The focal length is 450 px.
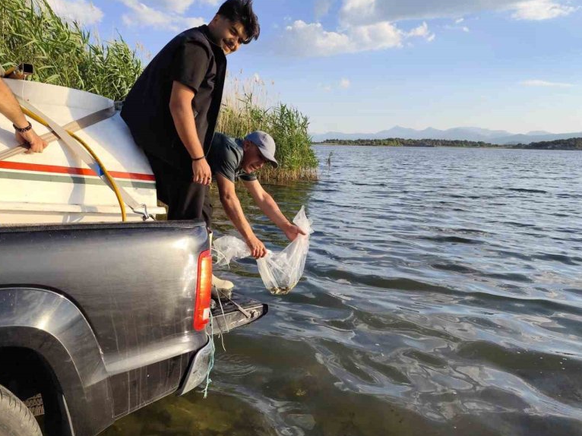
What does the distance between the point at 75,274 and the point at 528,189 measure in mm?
17258

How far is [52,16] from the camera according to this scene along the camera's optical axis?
604 centimetres

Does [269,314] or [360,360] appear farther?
[269,314]

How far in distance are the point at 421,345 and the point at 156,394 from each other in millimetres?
2430

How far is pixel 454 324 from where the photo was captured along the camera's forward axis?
4118 mm

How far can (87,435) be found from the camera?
5.73 feet

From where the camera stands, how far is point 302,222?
13.3 feet

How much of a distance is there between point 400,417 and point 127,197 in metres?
2.08

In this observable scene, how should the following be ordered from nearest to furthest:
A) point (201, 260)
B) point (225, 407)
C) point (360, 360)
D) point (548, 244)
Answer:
point (201, 260), point (225, 407), point (360, 360), point (548, 244)

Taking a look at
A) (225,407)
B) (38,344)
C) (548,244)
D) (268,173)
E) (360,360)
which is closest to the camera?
(38,344)

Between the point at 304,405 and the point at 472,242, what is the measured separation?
532 centimetres

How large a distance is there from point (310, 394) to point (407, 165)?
28775mm

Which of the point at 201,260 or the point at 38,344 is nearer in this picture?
the point at 38,344

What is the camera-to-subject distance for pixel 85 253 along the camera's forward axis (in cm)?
168

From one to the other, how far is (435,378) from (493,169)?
28.2 metres

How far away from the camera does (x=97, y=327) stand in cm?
172

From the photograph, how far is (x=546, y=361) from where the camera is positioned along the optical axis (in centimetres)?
354

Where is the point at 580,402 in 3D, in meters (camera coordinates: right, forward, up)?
(1.91, 3.05, -1.22)

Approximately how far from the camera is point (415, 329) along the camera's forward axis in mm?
3997

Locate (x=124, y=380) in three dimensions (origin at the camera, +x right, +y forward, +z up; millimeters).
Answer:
(-684, 1821, -668)

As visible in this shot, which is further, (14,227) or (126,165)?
(126,165)

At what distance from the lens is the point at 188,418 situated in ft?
8.56

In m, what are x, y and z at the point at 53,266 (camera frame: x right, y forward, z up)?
(-0.86, 1.60, -0.17)
